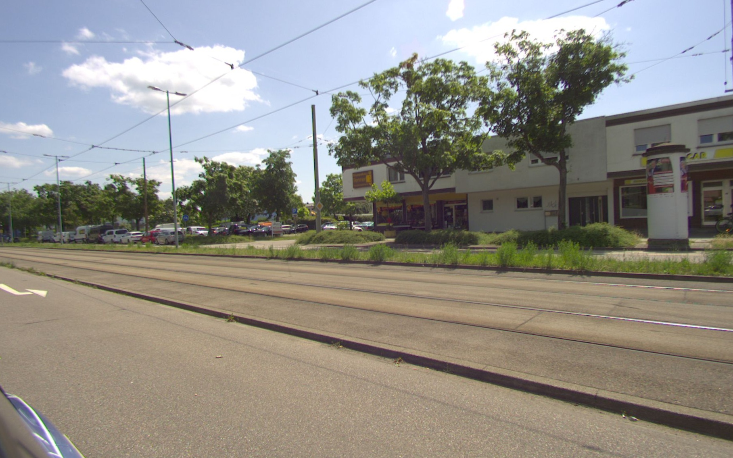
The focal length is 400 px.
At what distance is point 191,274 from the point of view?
42.8 feet

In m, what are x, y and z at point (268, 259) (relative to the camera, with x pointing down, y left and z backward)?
(1.26, 4.16, -17.03)

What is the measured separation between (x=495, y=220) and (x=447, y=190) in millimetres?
4230

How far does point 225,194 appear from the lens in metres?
43.1

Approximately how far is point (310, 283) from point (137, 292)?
4.17 meters

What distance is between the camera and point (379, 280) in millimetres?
9780

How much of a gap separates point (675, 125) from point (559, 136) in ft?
27.7

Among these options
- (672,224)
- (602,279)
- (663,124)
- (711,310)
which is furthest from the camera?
(663,124)

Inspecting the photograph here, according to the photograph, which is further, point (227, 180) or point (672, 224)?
point (227, 180)

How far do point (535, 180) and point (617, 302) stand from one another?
22258 mm

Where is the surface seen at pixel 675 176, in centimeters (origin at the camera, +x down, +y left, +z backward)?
(-210, -1272, -1669)

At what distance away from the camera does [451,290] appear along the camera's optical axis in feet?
26.3

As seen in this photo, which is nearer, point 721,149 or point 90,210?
point 721,149

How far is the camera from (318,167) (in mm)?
31432

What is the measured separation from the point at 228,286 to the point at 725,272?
1068 cm

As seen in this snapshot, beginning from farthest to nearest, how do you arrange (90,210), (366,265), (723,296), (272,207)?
(90,210), (272,207), (366,265), (723,296)

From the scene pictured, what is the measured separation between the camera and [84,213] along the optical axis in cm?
6744

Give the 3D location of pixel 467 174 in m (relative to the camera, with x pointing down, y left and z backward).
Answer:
(-3.93, -7.53, -30.00)

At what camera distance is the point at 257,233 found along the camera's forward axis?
153ft

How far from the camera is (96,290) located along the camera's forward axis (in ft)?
35.3

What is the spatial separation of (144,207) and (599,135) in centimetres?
5257

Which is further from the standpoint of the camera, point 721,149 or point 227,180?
point 227,180

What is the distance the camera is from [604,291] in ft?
24.0
